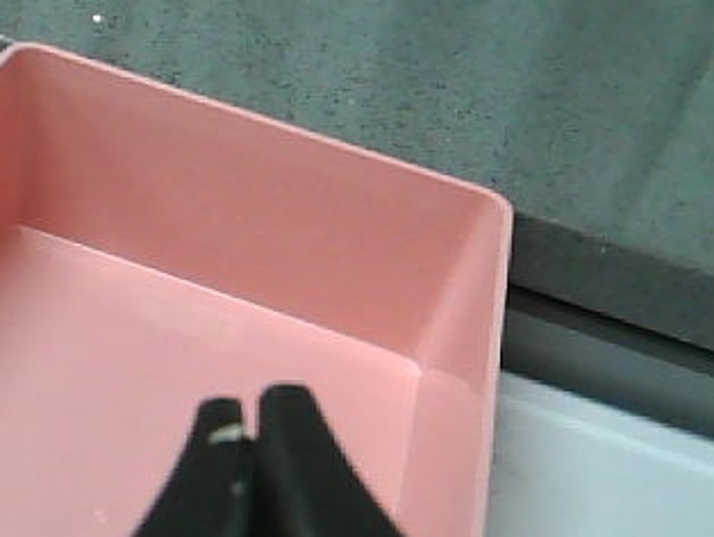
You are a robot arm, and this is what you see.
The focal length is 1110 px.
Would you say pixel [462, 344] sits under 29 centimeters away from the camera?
no
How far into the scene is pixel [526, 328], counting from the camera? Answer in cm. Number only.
55.3
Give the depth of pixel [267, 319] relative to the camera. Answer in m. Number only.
0.540
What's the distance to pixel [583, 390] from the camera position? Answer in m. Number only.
0.567
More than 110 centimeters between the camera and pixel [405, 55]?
no
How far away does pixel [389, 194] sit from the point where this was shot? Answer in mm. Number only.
498
